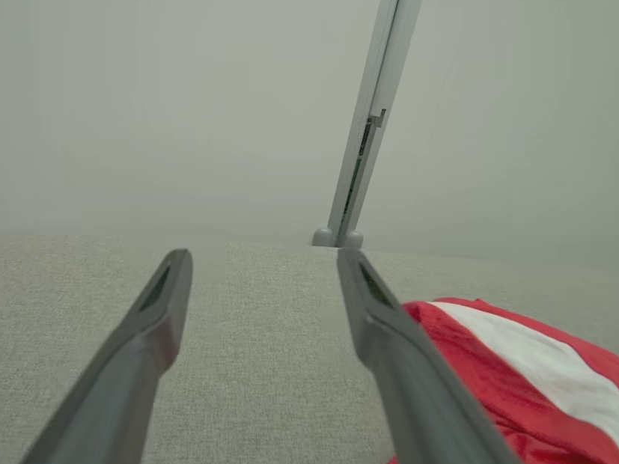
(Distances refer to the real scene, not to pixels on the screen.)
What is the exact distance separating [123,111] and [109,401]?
710 mm

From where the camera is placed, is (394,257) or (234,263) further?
(394,257)

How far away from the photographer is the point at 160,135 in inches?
26.61

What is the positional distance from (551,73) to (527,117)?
0.09 meters

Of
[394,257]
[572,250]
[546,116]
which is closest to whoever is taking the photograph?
[394,257]

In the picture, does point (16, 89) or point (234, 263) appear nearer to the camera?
point (234, 263)

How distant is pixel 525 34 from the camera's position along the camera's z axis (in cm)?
71.2

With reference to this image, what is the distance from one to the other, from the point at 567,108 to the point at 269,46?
62.9cm

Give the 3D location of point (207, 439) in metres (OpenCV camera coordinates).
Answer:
(-0.060, 0.122, 0.208)

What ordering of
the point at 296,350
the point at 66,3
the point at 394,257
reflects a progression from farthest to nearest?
the point at 66,3 > the point at 394,257 > the point at 296,350

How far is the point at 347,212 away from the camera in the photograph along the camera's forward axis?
0.84 meters

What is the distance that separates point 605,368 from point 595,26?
79.2 centimetres

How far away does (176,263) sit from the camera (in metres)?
0.10

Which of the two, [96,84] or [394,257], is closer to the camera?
[394,257]

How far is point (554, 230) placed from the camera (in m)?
0.94

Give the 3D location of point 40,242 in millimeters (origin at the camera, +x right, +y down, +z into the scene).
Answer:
(-298, 12, 374)

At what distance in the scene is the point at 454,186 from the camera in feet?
2.75

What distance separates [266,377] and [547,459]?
16.2 cm

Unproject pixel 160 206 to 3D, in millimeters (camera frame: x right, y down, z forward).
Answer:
(-313, -54, 743)

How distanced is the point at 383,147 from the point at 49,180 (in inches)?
26.68

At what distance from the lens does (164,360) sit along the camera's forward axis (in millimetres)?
78

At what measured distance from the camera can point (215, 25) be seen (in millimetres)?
611

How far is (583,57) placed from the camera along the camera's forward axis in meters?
0.75
